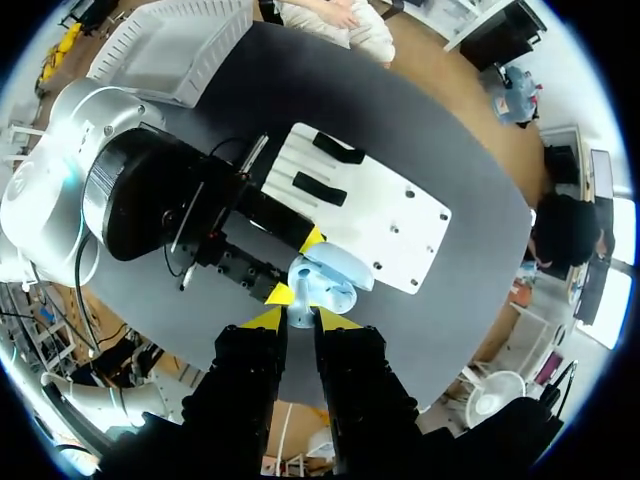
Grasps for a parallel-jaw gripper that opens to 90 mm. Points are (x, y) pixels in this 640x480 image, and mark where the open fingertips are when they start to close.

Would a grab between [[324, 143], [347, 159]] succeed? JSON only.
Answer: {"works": false, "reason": "too_narrow"}

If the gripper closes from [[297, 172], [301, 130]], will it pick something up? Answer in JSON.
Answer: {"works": false, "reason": "misses"}

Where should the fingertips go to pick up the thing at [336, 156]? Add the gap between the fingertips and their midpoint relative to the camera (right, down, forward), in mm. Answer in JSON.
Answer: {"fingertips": [[329, 165], [342, 139]], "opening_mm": 43, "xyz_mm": [37, -111, 273]}

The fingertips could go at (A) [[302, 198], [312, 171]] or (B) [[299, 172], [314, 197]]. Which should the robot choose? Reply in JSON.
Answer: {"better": "A", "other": "finger_hits_object"}

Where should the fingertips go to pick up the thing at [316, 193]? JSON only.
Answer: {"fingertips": [[310, 204], [323, 176]]}

